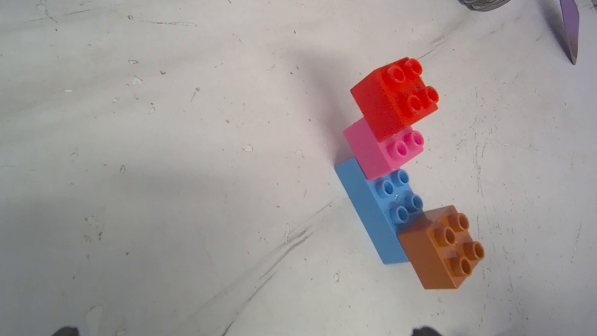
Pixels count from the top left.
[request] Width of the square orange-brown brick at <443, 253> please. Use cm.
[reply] approximately 4 cm
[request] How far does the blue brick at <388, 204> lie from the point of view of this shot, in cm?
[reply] approximately 19 cm
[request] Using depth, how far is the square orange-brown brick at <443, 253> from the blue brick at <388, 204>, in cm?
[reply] approximately 4 cm
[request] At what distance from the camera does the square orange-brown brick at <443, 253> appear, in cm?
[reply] approximately 17 cm
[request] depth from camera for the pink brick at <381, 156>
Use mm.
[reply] approximately 180 mm
